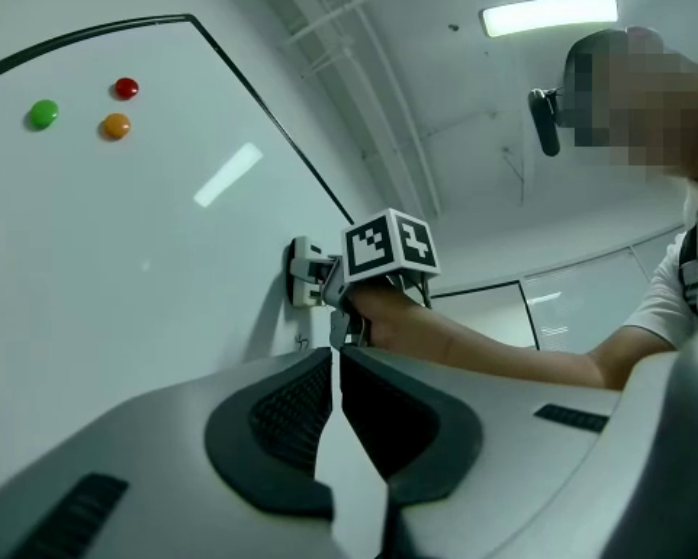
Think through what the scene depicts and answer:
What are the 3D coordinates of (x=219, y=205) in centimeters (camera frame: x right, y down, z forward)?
(-16.5, -9.1, 24.1)

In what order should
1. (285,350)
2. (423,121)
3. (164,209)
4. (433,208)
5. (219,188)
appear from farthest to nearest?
1. (433,208)
2. (423,121)
3. (285,350)
4. (219,188)
5. (164,209)

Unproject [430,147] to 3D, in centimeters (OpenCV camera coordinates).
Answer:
(90.4, -139.4, 203.3)

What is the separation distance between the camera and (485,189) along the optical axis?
2.391 m

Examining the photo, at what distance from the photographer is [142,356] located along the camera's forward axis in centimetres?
14.8

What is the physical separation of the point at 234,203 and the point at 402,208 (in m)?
2.714

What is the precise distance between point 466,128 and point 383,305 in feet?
8.256

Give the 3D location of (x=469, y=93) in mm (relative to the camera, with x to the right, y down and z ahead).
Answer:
(1194, -1703, 1497)

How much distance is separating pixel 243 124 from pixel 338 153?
4.884 ft

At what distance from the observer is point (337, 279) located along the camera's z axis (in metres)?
0.235

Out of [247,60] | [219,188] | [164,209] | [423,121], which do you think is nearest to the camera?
[164,209]

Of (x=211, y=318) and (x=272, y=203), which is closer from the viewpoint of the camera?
(x=211, y=318)

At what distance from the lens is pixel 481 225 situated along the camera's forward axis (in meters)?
2.352

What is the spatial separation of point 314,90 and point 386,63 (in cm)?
64.5

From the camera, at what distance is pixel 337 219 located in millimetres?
515

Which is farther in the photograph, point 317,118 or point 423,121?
point 423,121

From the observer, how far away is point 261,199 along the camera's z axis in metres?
0.308

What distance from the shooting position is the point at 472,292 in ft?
6.756

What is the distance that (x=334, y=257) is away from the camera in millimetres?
255

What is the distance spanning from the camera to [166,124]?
0.171 m

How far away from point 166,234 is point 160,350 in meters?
0.116

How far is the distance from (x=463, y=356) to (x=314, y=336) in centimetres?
24.4

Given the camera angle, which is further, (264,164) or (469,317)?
(469,317)
